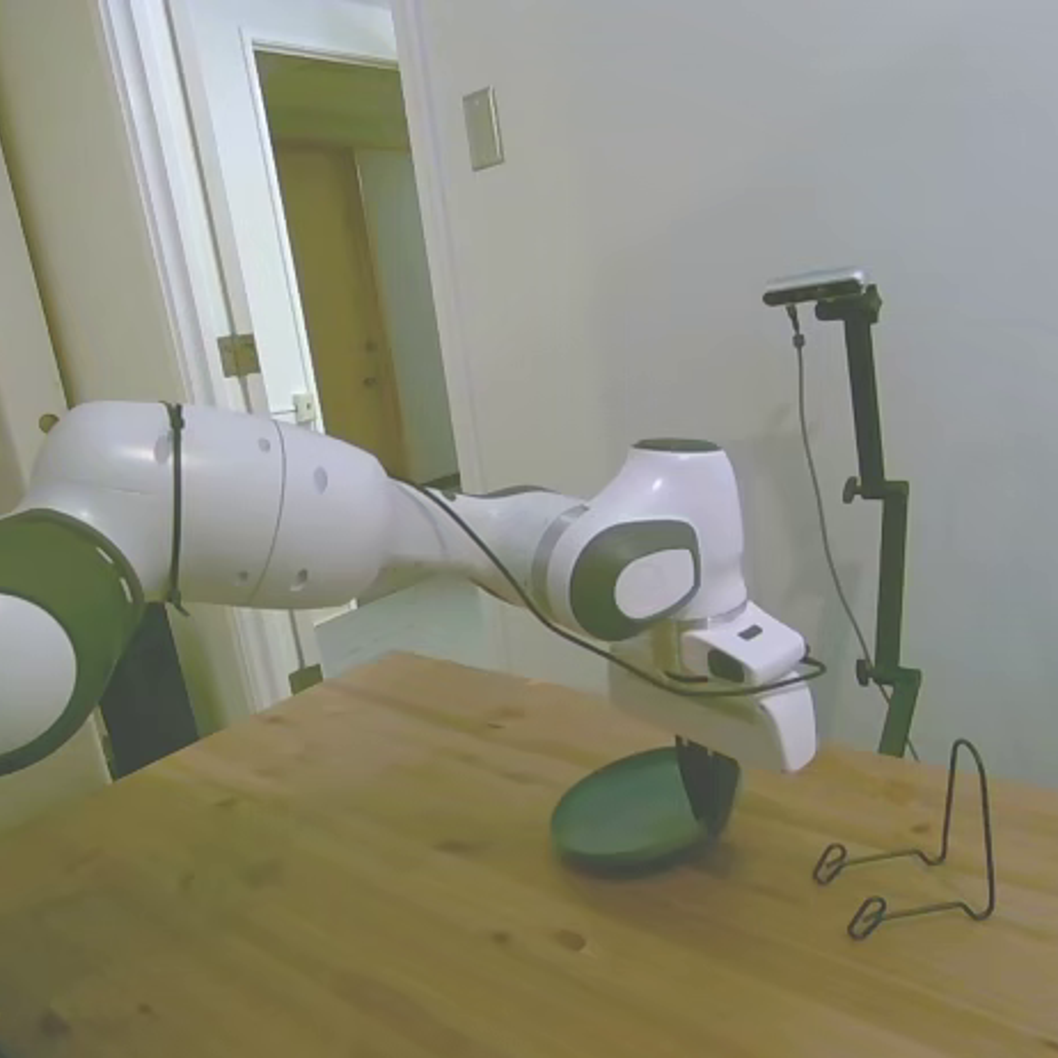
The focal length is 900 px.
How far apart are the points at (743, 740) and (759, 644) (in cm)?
8.3
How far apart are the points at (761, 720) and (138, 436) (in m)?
0.47
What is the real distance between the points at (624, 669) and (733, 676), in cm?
14.5
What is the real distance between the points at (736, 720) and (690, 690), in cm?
4.9
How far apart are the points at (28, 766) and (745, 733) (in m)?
0.50
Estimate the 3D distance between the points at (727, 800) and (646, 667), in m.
0.13
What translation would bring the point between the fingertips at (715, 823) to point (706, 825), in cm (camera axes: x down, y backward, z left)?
0.0, 0.5, 0.9
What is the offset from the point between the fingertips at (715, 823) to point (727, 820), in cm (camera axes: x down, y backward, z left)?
-0.4, 0.6, -0.9
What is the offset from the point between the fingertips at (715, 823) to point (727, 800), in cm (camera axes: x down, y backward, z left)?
-2.5, 1.9, -0.6
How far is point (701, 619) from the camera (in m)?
0.68
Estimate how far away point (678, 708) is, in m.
0.75
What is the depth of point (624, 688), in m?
0.80
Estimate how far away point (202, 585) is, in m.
0.47
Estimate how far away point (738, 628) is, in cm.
68.6
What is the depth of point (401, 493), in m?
0.62
